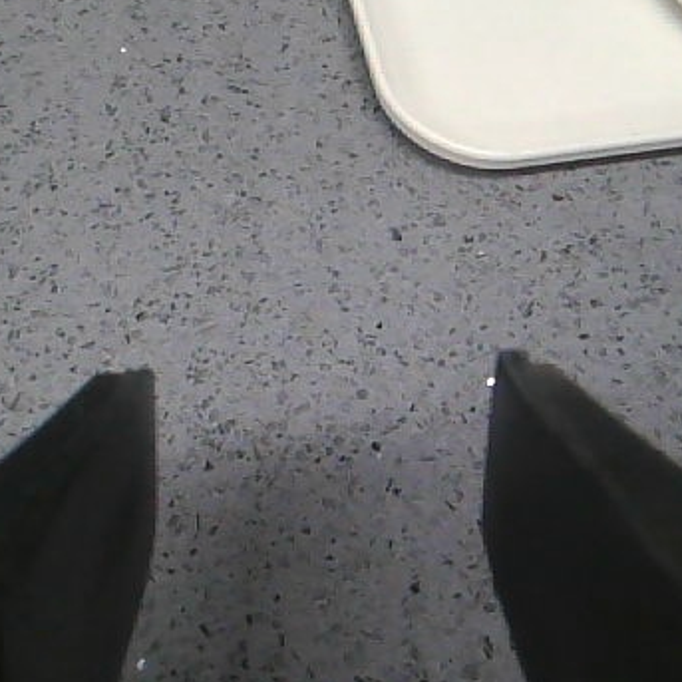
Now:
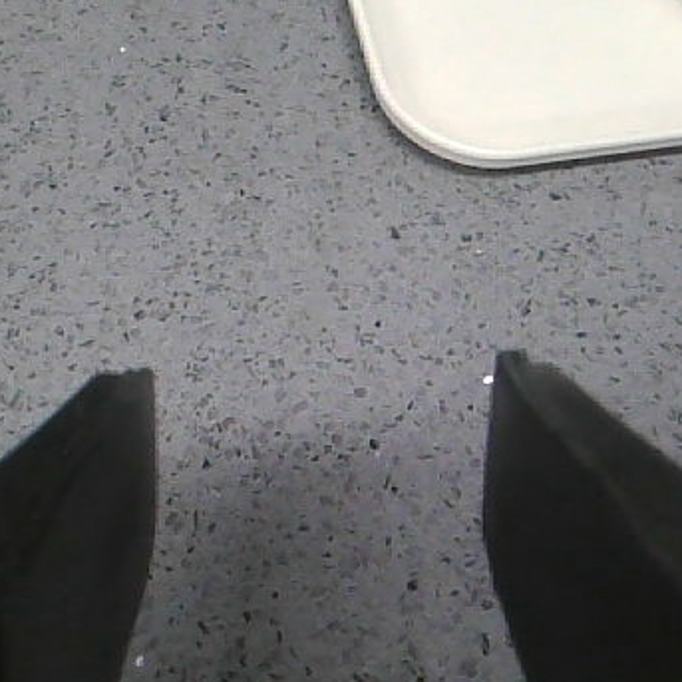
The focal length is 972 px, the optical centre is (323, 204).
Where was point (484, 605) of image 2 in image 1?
[486, 608]
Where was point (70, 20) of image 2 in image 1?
[71, 21]
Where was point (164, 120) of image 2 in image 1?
[164, 121]
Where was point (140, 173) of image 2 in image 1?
[141, 175]
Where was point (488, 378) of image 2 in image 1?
[490, 380]
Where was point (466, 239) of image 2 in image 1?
[468, 240]
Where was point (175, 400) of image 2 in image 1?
[177, 402]
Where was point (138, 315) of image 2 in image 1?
[139, 316]
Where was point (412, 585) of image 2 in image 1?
[415, 588]
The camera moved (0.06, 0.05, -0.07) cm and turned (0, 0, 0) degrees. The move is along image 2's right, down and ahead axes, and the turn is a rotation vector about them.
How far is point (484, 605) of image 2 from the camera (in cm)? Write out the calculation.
Same point in image 1: (486, 608)
Lens distortion: small
Corrected for the turn = (486, 608) rotated by (0, 0, 0) degrees = (486, 608)
Parallax in y = 608 - 605 = 3 px, too small to triangulate
Depth ~ 22.2 cm
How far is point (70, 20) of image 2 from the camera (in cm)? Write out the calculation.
Same point in image 1: (71, 21)
Lens distortion: small
Corrected for the turn = (71, 21) rotated by (0, 0, 0) degrees = (71, 21)
Parallax in x = 71 - 70 = 1 px, too small to triangulate
Depth ~ 29.6 cm
